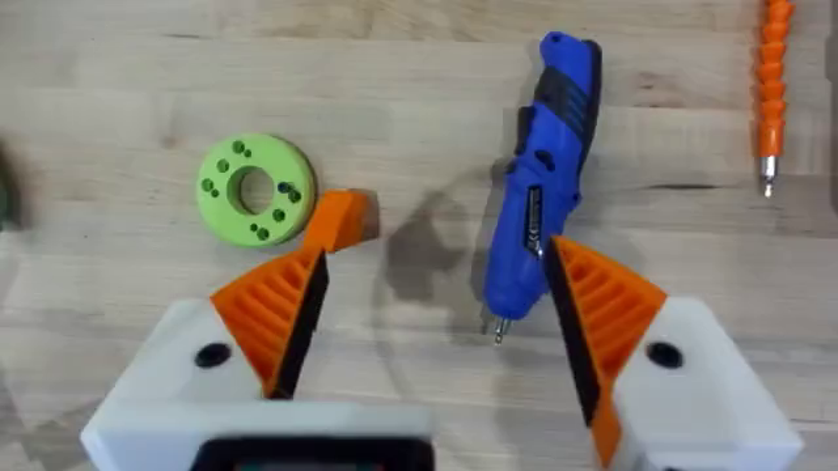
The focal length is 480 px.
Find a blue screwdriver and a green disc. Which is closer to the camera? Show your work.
Blue screwdriver: at (557, 122), depth ≈ 32.8 cm
Green disc: at (249, 152), depth ≈ 37.0 cm
Comparison: 32.8 < 37.0
Answer: blue screwdriver
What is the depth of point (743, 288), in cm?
35.9
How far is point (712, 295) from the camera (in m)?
0.361
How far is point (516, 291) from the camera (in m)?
0.330
